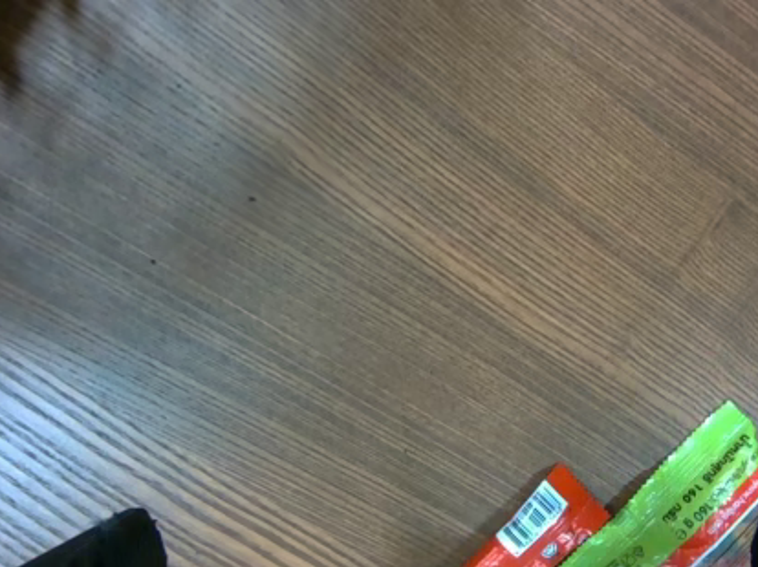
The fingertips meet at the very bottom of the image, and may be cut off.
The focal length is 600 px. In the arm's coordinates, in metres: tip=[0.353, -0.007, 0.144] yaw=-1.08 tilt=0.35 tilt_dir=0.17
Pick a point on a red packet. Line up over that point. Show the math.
Red packet: pixel (559, 518)
Spot straight below the gripper: (417, 363)
Error right in the image ≈ 0.062 m
Error up in the image ≈ -0.068 m
Image right, in the arm's axes = (cos(yaw), sin(yaw)) = (cos(-1.08), sin(-1.08)) = (0.471, -0.882)
Image up, in the arm's axes = (-sin(yaw), cos(yaw)) = (0.882, 0.471)
Move = error right × image right + error up × image up = 0.062 × (0.471, -0.882) + (-0.068) × (0.882, 0.471) = (-0.031, -0.087) m
Target = tip + move = (0.353, -0.007) + (-0.031, -0.087) = (0.322, -0.094) m
Distance to move = √((-0.031)² + (-0.087)²) = 0.092 m
Lined up before the move (within 0.02 m)? 0.092 ≥ 0.02, so no
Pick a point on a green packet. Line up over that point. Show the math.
Green packet: pixel (713, 481)
Spot straight below the gripper: (417, 363)
Error right in the image ≈ 0.131 m
Error up in the image ≈ -0.053 m
Image right, in the arm's axes = (cos(yaw), sin(yaw)) = (cos(-1.08), sin(-1.08)) = (0.471, -0.882)
Image up, in the arm's axes = (-sin(yaw), cos(yaw)) = (0.882, 0.471)
Move = error right × image right + error up × image up = 0.131 × (0.471, -0.882) + (-0.053) × (0.882, 0.471) = (0.015, -0.141) m
Target = tip + move = (0.353, -0.007) + (0.015, -0.141) = (0.368, -0.148) m
Distance to move = √(0.015² + (-0.141)²) = 0.142 m
Lined up before the move (within 0.02 m)? 0.142 ≥ 0.02, so no
